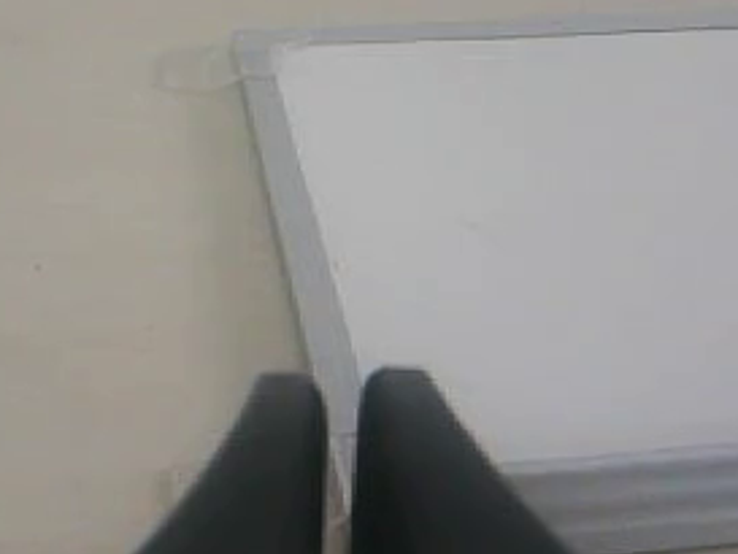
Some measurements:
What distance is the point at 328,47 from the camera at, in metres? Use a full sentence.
From where the picture was taken, the point at 328,47 is about 0.560 m away.
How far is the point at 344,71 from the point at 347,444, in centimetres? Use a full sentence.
Measured point to point, the point at 344,71 and the point at 347,444 are 44.4 cm apart.
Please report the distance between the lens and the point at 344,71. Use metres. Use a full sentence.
Measured from the camera, the point at 344,71 is 0.545 m away.
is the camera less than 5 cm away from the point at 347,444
No
